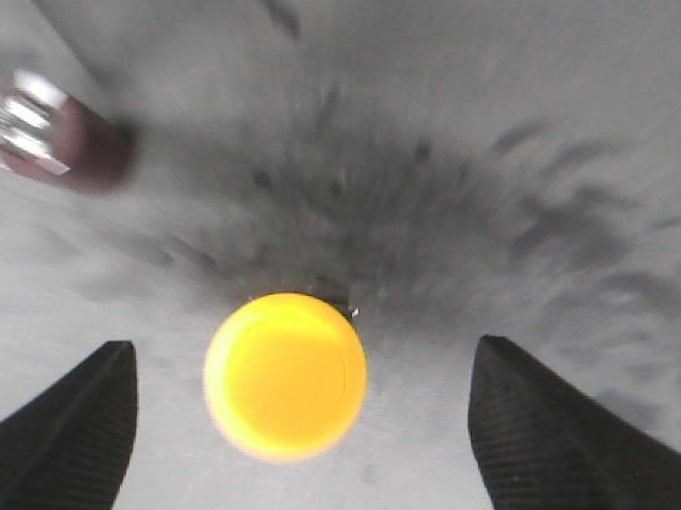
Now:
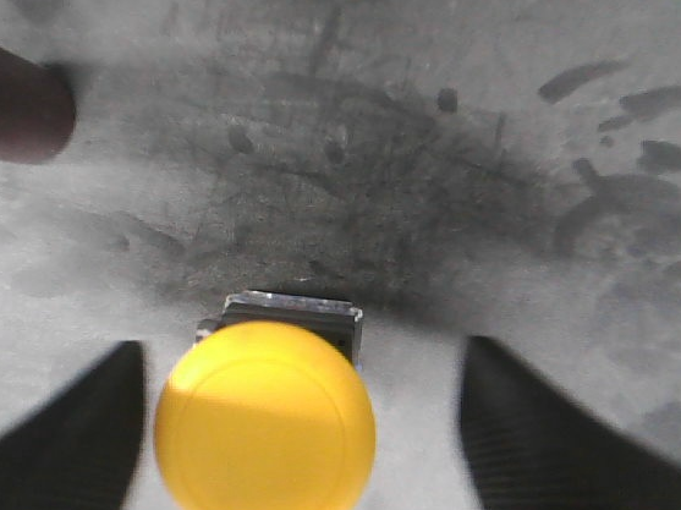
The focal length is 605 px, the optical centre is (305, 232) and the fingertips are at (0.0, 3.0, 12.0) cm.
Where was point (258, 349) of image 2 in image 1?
[284, 309]
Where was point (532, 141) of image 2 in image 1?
[489, 182]
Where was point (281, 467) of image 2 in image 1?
[301, 392]
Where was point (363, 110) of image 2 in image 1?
[358, 159]
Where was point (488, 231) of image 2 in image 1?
[457, 252]
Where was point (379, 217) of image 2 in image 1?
[371, 239]
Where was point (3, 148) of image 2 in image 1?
[76, 183]
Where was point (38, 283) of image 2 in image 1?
[98, 290]
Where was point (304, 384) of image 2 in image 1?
[317, 333]
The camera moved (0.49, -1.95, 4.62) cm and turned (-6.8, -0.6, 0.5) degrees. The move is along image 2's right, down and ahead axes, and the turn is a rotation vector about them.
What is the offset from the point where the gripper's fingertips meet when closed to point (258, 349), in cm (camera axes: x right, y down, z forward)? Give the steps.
In image 1: (284, 309)
Lens distortion: small
Without the rotation = (284, 309) rotated by (6.8, 0.6, -0.5) degrees = (291, 237)
Parallax in y = 237 - 349 = -112 px
Pixels from centre = 237 - 232 = 5 px
Depth = (focal length * move down - pixels from centre * move ahead) / parallax = (605 * (-1.95) - 5 * 4.62) / (-112) = (-1179.75 - 23.1) / (-112) = -1202.85 / (-112) = 10.7 cm
Right of the camera = (x - centre x) * depth / focal length = (258 - 305) * 10.7 / 605 = -0.8 cm
Down from the camera = (y - centre y) * depth / focal length = (349 - 232) * 10.7 / 605 = 2.1 cm
From the fingertips = (right, down, depth) - fingertips = (-0.8, 2.1, 10.7) - (0.0, 3.0, 12.0) = (-0.8, -0.9, -1.3) cm
If I closed now, would that point be between the fingertips? maybe
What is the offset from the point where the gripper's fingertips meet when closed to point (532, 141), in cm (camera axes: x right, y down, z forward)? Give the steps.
In image 1: (489, 182)
Lens distortion: small
Without the rotation = (489, 182) rotated by (6.8, 0.6, -0.5) degrees = (498, 107)
Parallax in x = 498 - 532 = -34 px
Pixels from centre = 498 - 305 = 193 px
Depth = (focal length * move right - pixels from centre * move ahead) / parallax = (605 * 0.49 - 193 * 4.62) / (-34) = (296.45 - 891.66) / (-34) = -595.21 / (-34) = 17.5 cm
Right of the camera = (x - centre x) * depth / focal length = (532 - 305) * 17.5 / 605 = 6.6 cm
Down from the camera = (y - centre y) * depth / focal length = (141 - 232) * 17.5 / 605 = -2.6 cm
From the fingertips = (right, down, depth) - fingertips = (6.6, -2.6, 17.5) - (0.0, 3.0, 12.0) = (6.6, -5.6, 5.5) cm
If I closed now, would that point be between the fingertips? no
